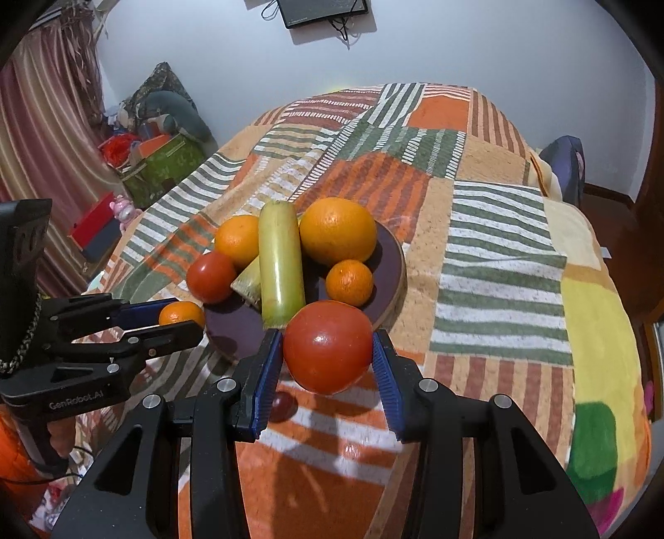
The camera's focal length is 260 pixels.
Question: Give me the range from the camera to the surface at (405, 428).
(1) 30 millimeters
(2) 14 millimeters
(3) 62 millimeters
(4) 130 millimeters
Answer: 3

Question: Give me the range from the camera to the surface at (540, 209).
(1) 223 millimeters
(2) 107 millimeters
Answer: 1

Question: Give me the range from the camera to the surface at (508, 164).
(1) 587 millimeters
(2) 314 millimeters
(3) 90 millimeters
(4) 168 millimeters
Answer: 2

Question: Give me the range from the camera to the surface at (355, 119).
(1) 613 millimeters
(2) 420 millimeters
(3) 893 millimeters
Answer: 2

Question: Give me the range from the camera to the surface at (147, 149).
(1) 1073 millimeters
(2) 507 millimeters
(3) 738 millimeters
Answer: 1

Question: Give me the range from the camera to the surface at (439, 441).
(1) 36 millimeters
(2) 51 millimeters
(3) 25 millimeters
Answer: 2

